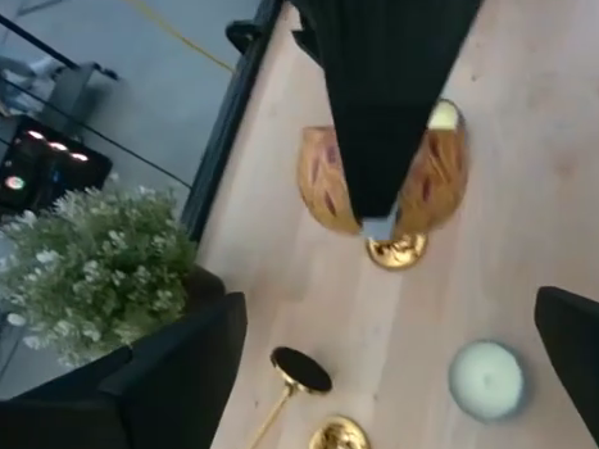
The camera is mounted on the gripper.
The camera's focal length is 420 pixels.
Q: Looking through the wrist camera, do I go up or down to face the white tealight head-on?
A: Down.
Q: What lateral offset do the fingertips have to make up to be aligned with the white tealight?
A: Right 0.097 m.
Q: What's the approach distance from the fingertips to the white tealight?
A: 0.169 m.
